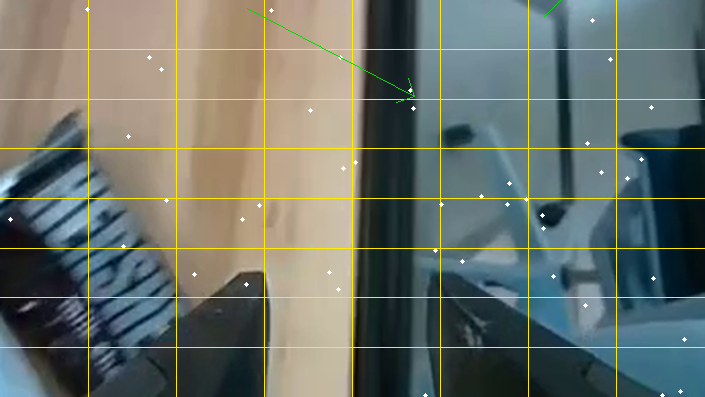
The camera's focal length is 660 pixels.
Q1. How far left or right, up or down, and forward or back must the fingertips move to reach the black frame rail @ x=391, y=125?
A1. 18 mm to the right, then 7 mm up, then 92 mm forward.

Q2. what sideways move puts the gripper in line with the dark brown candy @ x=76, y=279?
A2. 50 mm to the left.

